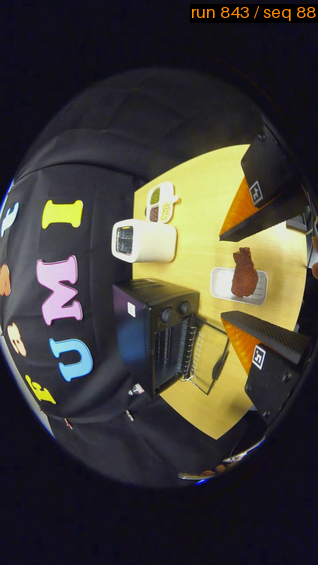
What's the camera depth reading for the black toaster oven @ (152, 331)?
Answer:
11.2 inches
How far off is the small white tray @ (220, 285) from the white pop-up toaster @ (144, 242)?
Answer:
9.5 inches
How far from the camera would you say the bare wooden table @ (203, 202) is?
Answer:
13.3 inches
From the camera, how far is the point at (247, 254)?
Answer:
7.5 inches
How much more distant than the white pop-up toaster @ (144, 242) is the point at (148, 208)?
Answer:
5.9 inches
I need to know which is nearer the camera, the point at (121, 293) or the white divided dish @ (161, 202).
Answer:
The point at (121, 293)
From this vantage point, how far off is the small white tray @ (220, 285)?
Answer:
11.8 inches
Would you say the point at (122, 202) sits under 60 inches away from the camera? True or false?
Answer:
True
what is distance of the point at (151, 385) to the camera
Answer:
12.6 inches
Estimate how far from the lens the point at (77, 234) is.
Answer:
23.0 inches
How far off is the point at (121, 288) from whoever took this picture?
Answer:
15.2 inches
